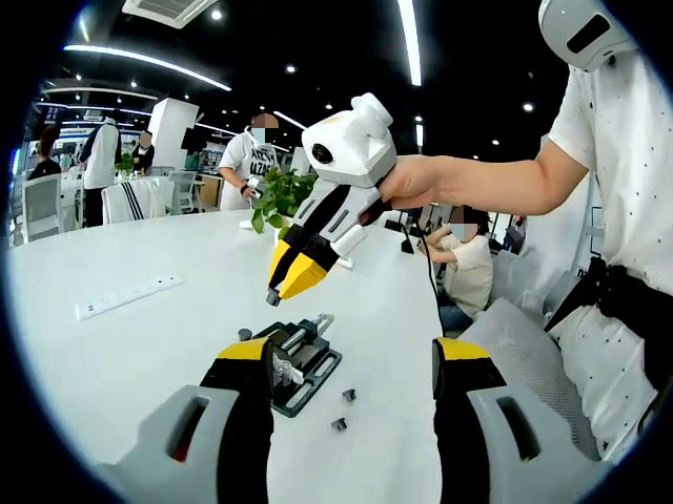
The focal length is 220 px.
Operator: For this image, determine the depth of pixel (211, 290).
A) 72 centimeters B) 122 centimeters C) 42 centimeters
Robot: C) 42 centimeters
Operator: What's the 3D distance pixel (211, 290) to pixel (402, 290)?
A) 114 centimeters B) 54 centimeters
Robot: B) 54 centimeters
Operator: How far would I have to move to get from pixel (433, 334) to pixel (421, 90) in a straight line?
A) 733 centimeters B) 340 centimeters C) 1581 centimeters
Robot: B) 340 centimeters
